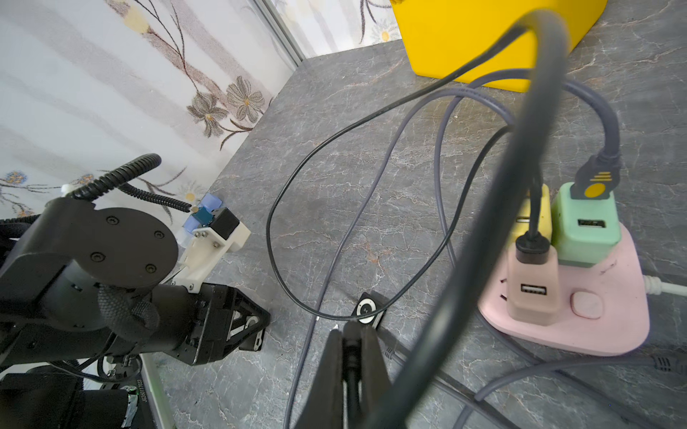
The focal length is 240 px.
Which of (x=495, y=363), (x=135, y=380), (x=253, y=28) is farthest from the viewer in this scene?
(x=253, y=28)

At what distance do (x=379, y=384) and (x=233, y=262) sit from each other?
41.0 cm

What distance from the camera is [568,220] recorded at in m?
0.152

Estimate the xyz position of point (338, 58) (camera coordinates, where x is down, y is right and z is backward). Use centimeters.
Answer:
(-35.1, -2.5, -60.5)

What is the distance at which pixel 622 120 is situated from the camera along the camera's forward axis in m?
0.233

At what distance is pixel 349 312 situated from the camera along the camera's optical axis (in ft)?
0.902

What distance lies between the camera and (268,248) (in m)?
0.394

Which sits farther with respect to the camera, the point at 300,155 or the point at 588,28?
the point at 300,155

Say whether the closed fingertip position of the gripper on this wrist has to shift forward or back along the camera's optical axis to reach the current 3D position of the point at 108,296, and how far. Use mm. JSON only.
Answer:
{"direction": "forward", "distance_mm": 55}

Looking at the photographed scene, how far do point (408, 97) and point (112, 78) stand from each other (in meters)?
0.584

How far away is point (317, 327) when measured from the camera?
285 mm

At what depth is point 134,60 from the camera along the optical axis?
50.0 centimetres

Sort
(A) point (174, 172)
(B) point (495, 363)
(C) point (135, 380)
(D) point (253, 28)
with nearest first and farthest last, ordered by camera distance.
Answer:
(B) point (495, 363), (C) point (135, 380), (A) point (174, 172), (D) point (253, 28)

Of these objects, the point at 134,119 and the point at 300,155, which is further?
the point at 134,119

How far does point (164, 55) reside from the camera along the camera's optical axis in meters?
0.533

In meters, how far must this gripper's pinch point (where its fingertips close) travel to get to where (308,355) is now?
0.212

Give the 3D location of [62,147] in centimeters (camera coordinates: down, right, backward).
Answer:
(-10.8, -54.4, -45.8)

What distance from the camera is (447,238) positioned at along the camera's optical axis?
257mm

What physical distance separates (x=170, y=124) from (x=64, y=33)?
0.195 m

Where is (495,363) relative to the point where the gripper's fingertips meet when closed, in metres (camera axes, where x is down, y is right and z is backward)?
(0.066, 0.118, -0.100)

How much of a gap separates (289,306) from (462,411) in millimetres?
213

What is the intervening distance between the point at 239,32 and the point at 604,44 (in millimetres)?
723

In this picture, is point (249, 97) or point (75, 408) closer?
point (75, 408)

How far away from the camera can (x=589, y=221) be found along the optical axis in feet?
0.489

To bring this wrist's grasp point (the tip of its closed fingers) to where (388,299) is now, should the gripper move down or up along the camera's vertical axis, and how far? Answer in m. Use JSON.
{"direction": "down", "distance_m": 0.041}

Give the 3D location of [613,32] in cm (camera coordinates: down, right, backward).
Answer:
(-19.1, 30.8, -28.0)

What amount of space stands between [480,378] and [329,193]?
278mm
